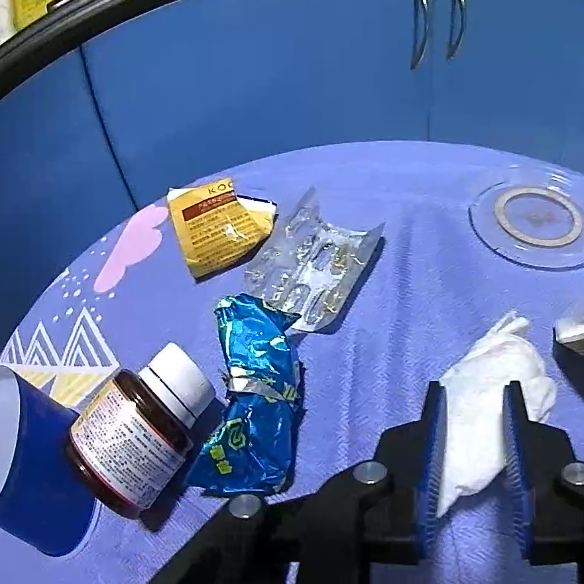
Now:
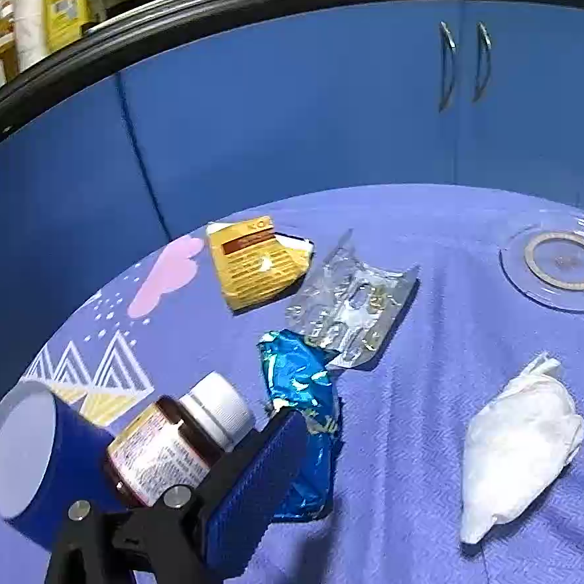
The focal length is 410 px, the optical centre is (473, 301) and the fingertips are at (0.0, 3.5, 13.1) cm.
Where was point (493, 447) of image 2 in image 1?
[458, 413]
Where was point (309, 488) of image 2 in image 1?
[269, 460]
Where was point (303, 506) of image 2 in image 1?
[264, 480]
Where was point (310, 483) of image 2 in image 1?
[270, 455]
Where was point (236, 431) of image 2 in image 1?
[195, 403]
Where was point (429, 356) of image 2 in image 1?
[394, 318]
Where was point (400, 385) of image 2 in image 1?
[363, 348]
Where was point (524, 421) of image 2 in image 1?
[489, 385]
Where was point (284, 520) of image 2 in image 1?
[247, 494]
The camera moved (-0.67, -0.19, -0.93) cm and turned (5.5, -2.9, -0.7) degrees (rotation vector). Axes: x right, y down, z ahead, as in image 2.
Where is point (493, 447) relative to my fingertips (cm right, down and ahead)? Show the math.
In image 1: (458, 413)
Lens distortion: too large to triangulate
Depth ≈ 14.2 cm
Right of the camera ≈ 0.7 cm
Down from the camera ≈ 5.3 cm
From the fingertips = (right, down, depth) - fingertips = (0.7, 5.3, 14.2) - (0.0, 3.5, 13.1) = (0.7, 1.8, 1.1) cm
Between the fingers? no
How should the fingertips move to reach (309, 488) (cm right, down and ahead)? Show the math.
In image 1: (269, 460)
Lens distortion: too large to triangulate
Depth ≈ 13.5 cm
Right of the camera ≈ -6.3 cm
Down from the camera ≈ 7.1 cm
From the fingertips = (right, down, depth) - fingertips = (-6.3, 7.1, 13.5) - (0.0, 3.5, 13.1) = (-6.3, 3.6, 0.4) cm
Between the fingers? no
